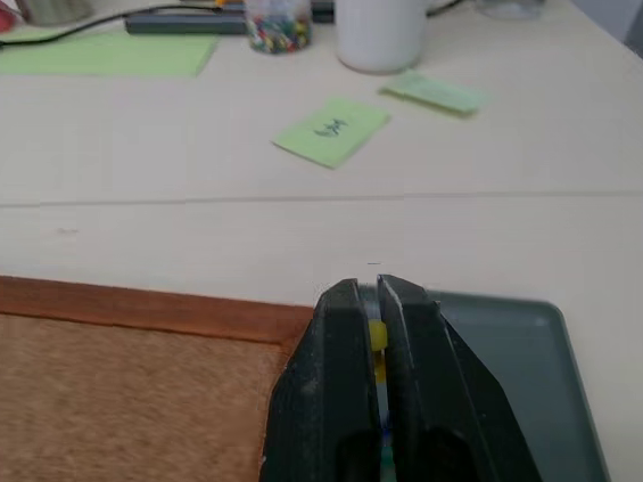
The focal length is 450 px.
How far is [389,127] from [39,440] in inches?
10.43

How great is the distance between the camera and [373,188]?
268mm

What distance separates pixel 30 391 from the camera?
162 millimetres

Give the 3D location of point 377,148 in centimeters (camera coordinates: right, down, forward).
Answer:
(3.7, -6.1, 29.8)

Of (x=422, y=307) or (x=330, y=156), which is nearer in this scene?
(x=422, y=307)

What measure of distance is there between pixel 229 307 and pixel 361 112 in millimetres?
200

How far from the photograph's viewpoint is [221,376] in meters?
0.17

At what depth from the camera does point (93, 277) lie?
21.6 cm

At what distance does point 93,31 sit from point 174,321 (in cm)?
40.4

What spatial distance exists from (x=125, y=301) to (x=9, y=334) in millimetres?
46

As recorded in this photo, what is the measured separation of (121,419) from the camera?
0.506 feet

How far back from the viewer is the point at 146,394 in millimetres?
161

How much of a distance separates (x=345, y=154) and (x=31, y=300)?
191 millimetres

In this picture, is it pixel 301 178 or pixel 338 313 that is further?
pixel 301 178

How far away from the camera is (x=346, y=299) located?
0.271ft

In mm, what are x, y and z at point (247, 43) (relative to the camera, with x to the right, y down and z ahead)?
(-70, -187, 426)

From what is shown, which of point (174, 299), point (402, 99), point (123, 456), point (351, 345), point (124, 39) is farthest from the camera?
point (124, 39)

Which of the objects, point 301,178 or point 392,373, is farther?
point 301,178

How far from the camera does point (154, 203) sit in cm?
25.7

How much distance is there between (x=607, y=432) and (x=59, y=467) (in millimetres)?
192

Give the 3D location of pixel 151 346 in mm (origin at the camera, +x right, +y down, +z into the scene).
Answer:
(-66, 42, 176)

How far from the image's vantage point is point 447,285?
0.21 m

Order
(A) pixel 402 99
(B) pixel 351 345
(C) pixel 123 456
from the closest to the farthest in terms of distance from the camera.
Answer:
(B) pixel 351 345
(C) pixel 123 456
(A) pixel 402 99
